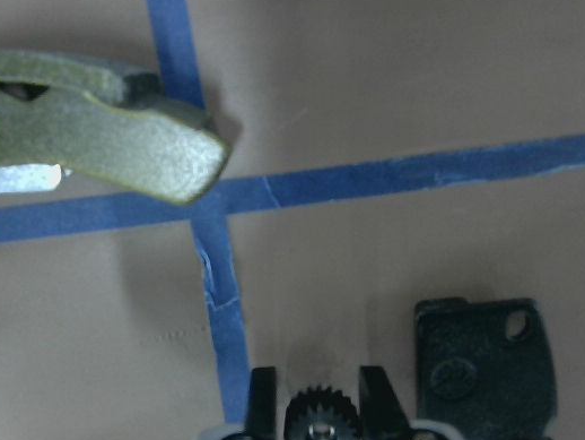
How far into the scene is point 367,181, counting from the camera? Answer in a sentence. The depth at point 367,181 is 14.7 centimeters.
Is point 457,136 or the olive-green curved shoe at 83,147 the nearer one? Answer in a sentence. In the comparison between point 457,136 and the olive-green curved shoe at 83,147, the closer to the camera is the olive-green curved shoe at 83,147.
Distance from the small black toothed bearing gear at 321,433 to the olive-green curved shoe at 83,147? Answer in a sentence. The segment joining the olive-green curved shoe at 83,147 and the small black toothed bearing gear at 321,433 has a length of 10.1 centimeters.
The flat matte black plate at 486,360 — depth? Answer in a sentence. The camera is separated from the flat matte black plate at 486,360 by 15.5 centimeters.
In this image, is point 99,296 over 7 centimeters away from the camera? yes
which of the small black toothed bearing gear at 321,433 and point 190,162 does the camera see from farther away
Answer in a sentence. Of the small black toothed bearing gear at 321,433 and point 190,162, the more distant from the viewpoint is the small black toothed bearing gear at 321,433.
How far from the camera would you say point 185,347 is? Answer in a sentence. The distance between the lens and point 185,347 is 16.0 centimeters.
